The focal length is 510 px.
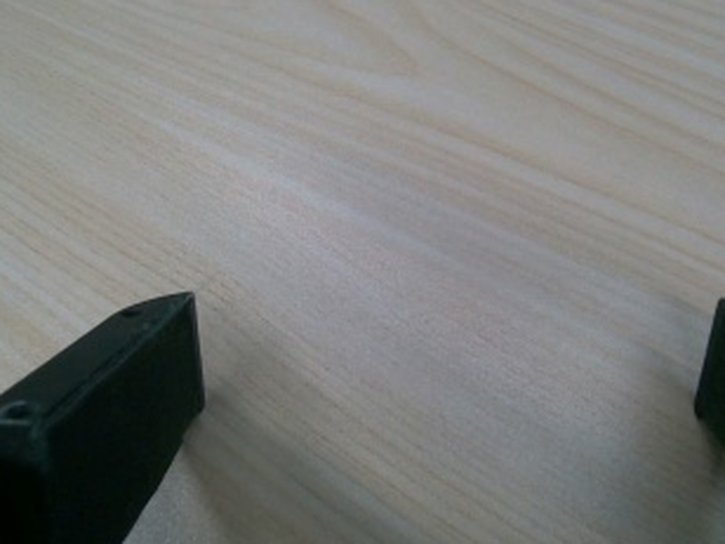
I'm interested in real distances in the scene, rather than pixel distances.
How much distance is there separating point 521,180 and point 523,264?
0.023 meters

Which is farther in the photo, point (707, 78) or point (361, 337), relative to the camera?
point (707, 78)

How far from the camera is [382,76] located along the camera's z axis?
5.43 inches

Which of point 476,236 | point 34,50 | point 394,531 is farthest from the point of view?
point 34,50

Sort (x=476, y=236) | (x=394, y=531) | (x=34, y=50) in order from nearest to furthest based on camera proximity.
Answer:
(x=394, y=531), (x=476, y=236), (x=34, y=50)

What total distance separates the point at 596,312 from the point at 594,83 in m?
0.067

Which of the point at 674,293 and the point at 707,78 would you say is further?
the point at 707,78

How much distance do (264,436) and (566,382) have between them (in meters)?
0.059

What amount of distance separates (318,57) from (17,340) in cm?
10.0

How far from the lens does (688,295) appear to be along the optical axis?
4.10 inches

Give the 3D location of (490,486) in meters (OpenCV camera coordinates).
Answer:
(0.023, 0.039, 0.090)

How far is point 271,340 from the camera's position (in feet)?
0.348

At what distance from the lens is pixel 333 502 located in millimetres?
91

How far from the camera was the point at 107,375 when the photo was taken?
0.061 m

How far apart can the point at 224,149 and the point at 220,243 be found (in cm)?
2.7

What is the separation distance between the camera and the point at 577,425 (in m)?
0.094

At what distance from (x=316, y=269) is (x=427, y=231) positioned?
2.6 centimetres

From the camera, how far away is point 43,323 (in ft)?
0.364

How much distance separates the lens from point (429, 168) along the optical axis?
0.123 metres

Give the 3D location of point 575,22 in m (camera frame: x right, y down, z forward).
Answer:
(0.062, -0.073, 0.144)

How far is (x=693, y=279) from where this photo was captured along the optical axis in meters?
0.106

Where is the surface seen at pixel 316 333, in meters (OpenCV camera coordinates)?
(-0.009, 0.013, 0.106)

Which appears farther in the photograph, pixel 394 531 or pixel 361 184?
pixel 361 184
